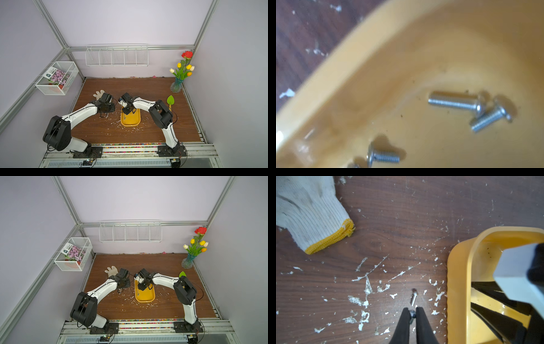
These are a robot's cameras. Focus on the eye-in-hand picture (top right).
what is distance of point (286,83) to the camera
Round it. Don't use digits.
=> Ten centimetres
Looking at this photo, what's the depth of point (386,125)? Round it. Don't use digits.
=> Ten centimetres
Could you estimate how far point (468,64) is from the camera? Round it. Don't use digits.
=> Ten centimetres
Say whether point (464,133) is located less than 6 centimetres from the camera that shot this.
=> No
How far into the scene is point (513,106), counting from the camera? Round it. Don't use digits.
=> Ten centimetres
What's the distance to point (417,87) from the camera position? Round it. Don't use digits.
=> Ten centimetres
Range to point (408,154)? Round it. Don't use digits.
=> Ten centimetres
